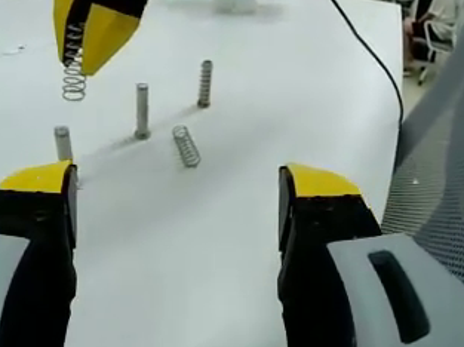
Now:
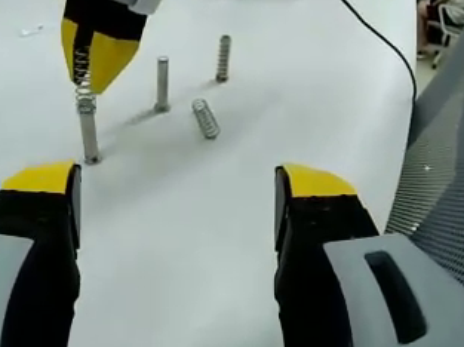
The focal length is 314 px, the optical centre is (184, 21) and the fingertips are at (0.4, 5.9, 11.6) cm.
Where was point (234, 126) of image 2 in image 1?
[216, 153]
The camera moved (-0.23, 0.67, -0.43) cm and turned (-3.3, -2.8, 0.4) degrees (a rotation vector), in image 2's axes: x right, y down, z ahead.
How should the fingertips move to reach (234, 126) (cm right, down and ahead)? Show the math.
Same point in image 1: (216, 153)
Lens distortion: small
With the camera's turn undone = (216, 153) rotated by (3.3, 2.8, -0.4) degrees = (232, 133)
Shift in y = 133 − 126 = 7 px, too small to triangulate
Depth ≈ 29.6 cm
Right of the camera ≈ 5.0 cm
Down from the camera ≈ 10.5 cm
From the fingertips = (right, down, depth) − fingertips = (5.0, 10.5, 29.6) − (0.4, 5.9, 11.6) = (4.6, 4.6, 18.0) cm
If I closed now, would that point be between the fingertips? no
